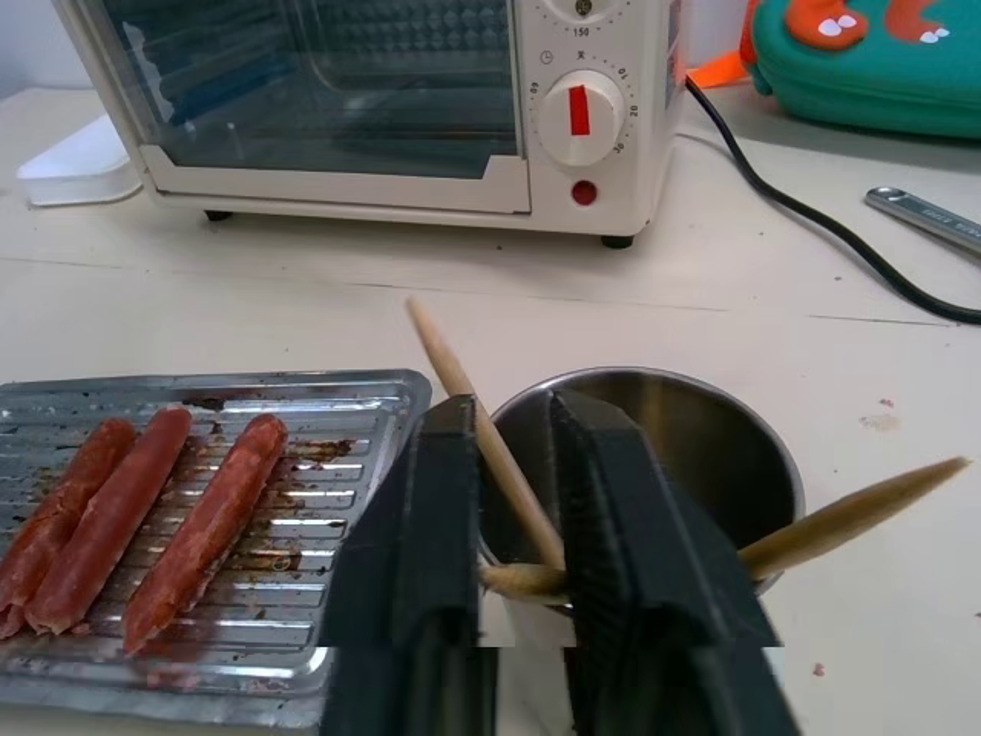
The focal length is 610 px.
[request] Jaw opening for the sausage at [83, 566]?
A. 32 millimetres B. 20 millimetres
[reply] B
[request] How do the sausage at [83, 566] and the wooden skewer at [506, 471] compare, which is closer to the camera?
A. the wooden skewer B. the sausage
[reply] A
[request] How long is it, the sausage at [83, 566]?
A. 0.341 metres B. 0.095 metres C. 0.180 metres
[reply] B
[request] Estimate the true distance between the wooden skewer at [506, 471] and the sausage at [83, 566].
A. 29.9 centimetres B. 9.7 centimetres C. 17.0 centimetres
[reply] C
